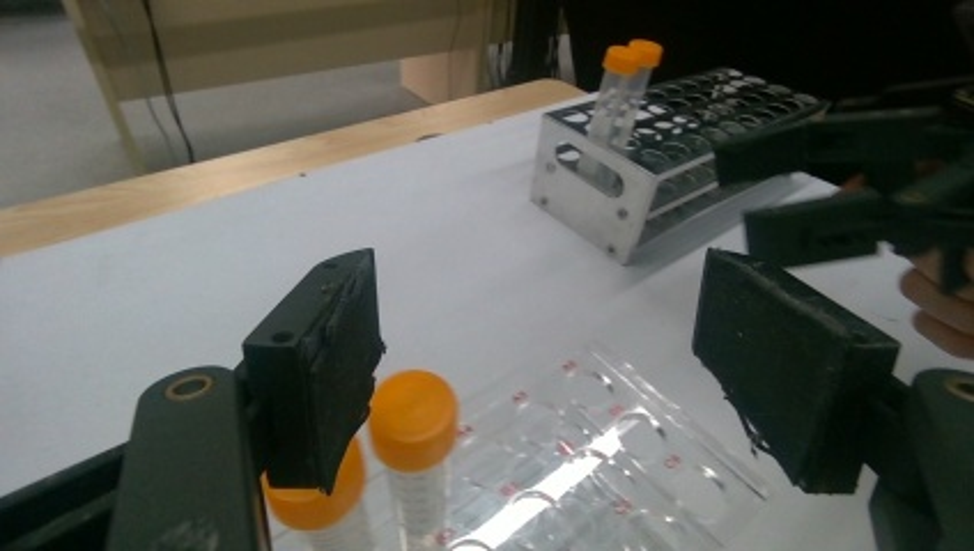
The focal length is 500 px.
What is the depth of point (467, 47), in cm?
174.6
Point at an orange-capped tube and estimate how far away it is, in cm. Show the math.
Pixel: (414, 414)
Edges: (378, 456), (447, 463)
Size in pixels = √((447 − 378)² + (463 − 456)²) = 69 px
Physical size ≈ 1.6 cm
Distance from the camera = focal length × physical size ÷ size in pixels = 500 × 1.6 ÷ 69 = 11.6 cm
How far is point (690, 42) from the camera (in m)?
1.158
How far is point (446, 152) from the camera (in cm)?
45.8
